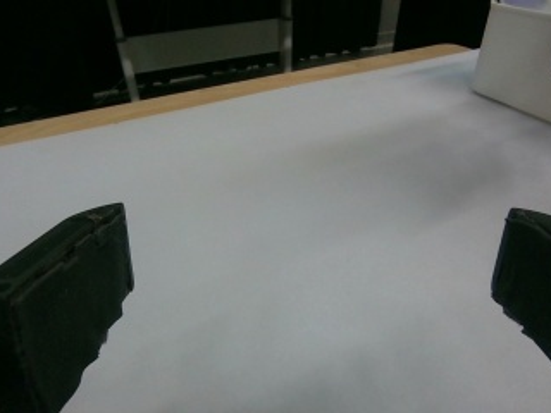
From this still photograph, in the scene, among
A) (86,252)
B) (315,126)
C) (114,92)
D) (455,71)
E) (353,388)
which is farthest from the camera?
(114,92)

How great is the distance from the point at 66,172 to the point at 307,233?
20.6 cm

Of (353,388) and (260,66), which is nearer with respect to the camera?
(353,388)

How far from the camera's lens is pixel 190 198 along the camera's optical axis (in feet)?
0.91

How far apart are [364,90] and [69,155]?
0.32 m

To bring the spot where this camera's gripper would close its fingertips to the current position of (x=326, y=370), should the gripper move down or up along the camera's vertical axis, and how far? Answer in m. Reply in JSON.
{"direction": "down", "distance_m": 0.069}

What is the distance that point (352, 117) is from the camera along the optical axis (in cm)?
38.6

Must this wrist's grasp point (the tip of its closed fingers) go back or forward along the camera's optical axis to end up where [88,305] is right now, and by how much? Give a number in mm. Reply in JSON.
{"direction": "back", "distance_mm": 40}

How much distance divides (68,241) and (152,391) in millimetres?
122

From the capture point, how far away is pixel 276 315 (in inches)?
7.75

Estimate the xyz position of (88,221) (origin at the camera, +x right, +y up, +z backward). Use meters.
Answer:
(-0.039, -0.003, -0.079)

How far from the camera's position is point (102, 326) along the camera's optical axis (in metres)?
0.08

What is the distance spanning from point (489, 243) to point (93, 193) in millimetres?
281

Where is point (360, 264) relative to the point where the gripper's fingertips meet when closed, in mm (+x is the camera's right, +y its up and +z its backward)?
(41, -27, -112)

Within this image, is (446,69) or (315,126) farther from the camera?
(446,69)

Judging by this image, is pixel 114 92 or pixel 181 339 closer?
pixel 181 339

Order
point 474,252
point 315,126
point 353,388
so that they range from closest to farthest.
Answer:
point 353,388, point 474,252, point 315,126

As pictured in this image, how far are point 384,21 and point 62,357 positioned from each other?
116.12 inches

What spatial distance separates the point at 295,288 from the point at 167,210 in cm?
11.3

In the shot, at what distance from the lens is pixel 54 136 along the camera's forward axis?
0.36 metres

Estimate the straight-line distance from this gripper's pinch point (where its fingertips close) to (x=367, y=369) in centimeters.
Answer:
9.7

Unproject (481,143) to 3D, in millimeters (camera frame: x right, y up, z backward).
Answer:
(189, 58, -342)

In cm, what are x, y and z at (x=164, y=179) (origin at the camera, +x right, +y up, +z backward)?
(-8.8, 2.1, -29.8)

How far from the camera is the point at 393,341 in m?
0.18

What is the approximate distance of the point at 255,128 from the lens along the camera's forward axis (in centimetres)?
36.8

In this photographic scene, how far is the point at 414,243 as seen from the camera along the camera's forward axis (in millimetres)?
239

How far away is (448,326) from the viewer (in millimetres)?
191
